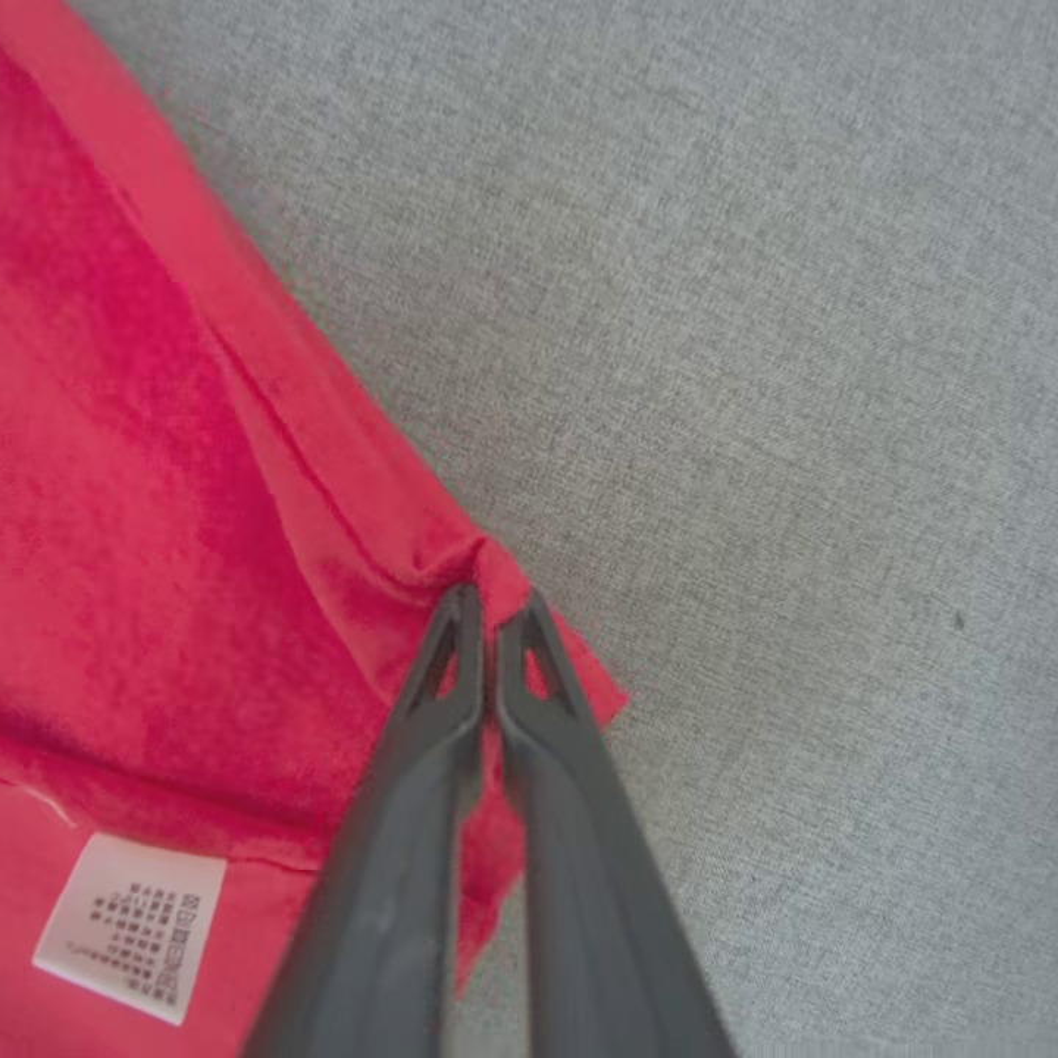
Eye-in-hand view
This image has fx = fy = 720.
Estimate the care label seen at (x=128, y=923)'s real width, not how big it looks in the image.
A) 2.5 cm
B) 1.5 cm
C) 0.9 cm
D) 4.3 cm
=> A
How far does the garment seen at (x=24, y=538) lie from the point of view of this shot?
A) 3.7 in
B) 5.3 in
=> B
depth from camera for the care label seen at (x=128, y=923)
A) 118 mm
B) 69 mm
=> A
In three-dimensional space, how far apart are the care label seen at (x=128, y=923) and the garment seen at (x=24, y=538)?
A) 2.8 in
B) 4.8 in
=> A
